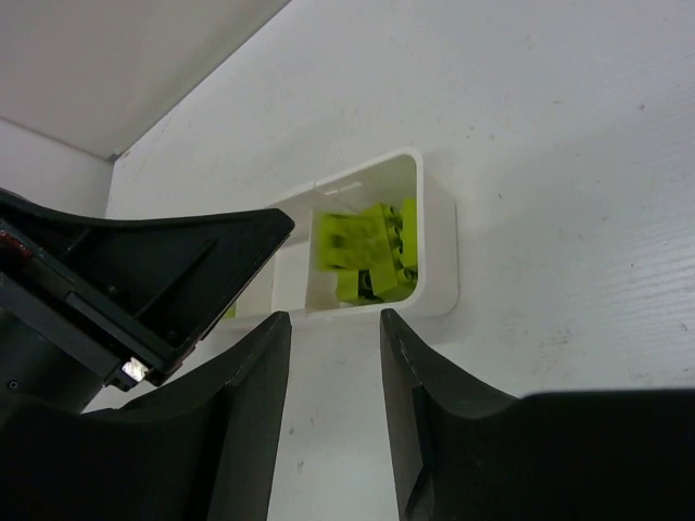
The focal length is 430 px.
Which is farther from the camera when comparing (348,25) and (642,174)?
(348,25)

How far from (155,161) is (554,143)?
24.51 inches

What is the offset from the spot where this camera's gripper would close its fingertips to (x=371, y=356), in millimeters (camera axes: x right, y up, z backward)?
(22, -48, -164)

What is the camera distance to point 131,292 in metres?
0.18

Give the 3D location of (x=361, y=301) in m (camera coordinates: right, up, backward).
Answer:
(0.008, -0.026, -0.296)

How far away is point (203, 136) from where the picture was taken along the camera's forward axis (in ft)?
1.95

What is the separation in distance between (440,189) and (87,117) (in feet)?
2.42

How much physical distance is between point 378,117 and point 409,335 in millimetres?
292

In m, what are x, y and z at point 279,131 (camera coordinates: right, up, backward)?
(-0.076, 0.143, -0.466)

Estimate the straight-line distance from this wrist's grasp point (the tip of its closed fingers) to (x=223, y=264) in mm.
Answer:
67

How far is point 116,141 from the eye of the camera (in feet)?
2.71

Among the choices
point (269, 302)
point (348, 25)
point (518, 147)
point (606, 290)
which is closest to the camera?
point (606, 290)

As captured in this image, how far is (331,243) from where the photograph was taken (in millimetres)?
280

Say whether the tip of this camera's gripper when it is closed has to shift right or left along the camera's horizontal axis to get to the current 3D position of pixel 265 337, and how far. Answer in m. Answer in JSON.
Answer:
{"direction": "left", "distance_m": 0.017}

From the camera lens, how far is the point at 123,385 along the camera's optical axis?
0.17m

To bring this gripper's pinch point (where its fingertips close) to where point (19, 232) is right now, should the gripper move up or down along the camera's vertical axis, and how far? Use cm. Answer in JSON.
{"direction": "up", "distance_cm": 3.1}

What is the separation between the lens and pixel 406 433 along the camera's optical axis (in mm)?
80

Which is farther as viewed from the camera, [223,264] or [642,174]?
[642,174]

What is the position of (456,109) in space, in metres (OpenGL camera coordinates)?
(0.079, 0.114, -0.315)

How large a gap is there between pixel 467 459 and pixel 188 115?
2.285ft

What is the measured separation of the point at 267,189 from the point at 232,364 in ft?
1.24

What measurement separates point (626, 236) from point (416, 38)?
0.24 metres

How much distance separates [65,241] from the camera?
173 mm

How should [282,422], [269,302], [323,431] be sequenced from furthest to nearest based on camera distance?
[269,302] > [282,422] > [323,431]

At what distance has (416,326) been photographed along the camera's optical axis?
294 millimetres

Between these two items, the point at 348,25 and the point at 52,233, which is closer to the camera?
the point at 52,233

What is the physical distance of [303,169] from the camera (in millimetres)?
421
